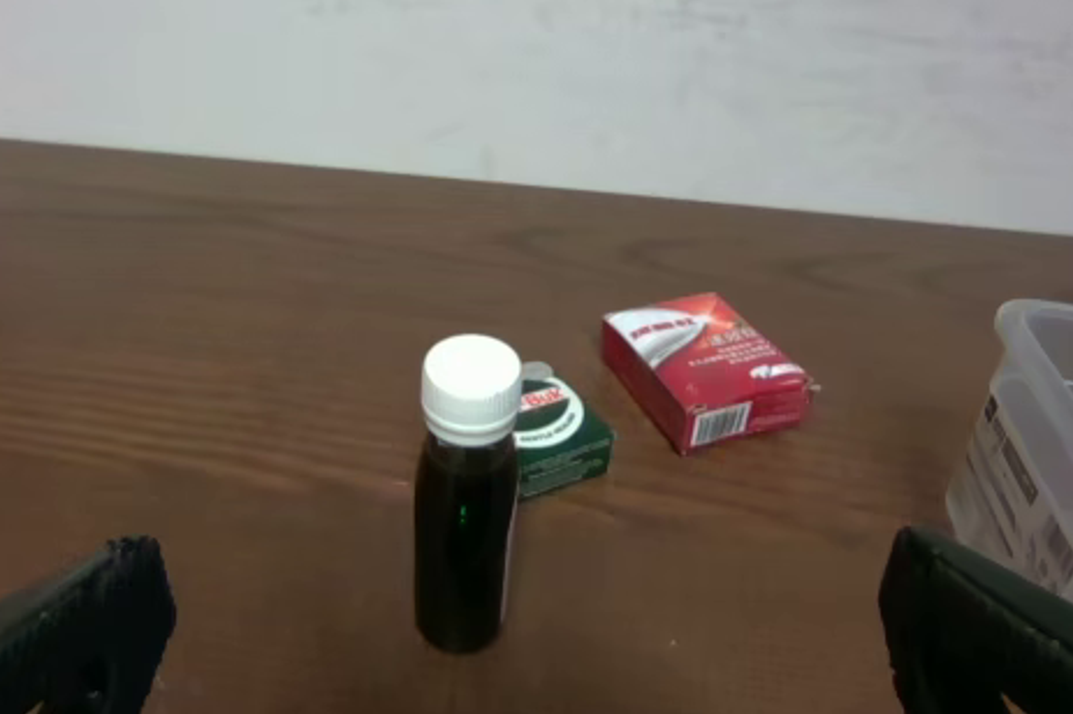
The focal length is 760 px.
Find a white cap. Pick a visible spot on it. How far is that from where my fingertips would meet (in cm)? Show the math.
Where the fingertips would meet: pixel (499, 568), depth ≈ 9.5 cm
White cap: pixel (471, 388), depth ≈ 21.1 cm
Ahead = object depth - fingertip depth = 21.1 - 9.5 = 11.6 cm
Right of the fingertips ≈ -0.9 cm
Down from the fingertips ≈ -1.0 cm
Straight-line distance = sqrt(ahead^2 + right^2 + down^2) = sqrt(11.6^2 + (-0.9)^2 + (-1.0)^2) = 11.7 cm
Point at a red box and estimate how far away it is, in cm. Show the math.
Location: (701, 374)
Opposite edges: (648, 306), (760, 432)
Apparent size = sqrt((760 - 648)^2 + (432 - 306)^2) = 169 px
True size ≈ 8.5 cm
Depth = focal length * true size / apparent size = 760 * 8.5 / 169 = 38.2 cm
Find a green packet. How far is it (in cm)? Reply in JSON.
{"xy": [561, 434], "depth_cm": 32.3}
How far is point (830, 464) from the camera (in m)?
0.357
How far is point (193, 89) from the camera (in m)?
0.595
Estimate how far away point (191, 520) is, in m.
0.305
